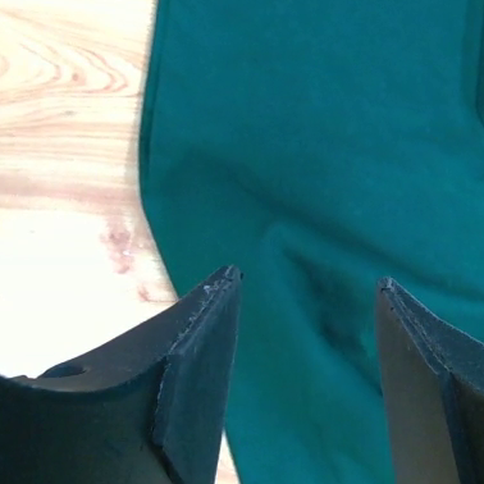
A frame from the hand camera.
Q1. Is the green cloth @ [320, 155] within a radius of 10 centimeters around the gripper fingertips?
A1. No

